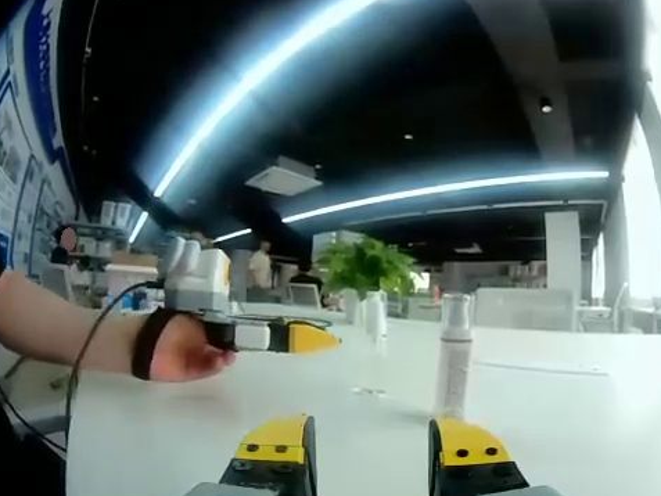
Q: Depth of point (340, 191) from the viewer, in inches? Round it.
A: Close to 182 inches.
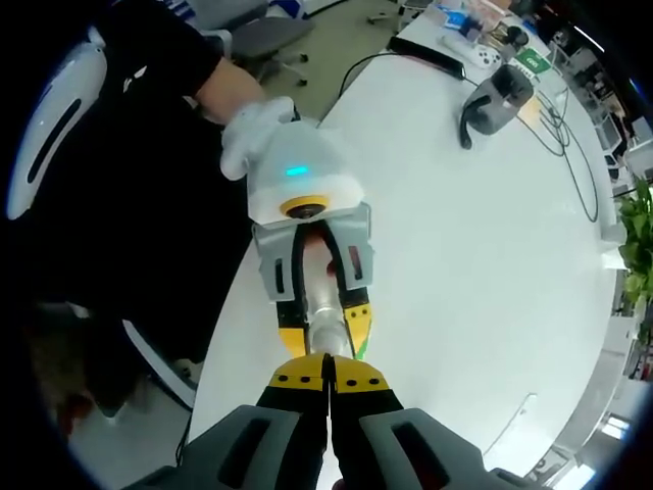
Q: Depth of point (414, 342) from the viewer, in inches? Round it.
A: Close to 9 inches.
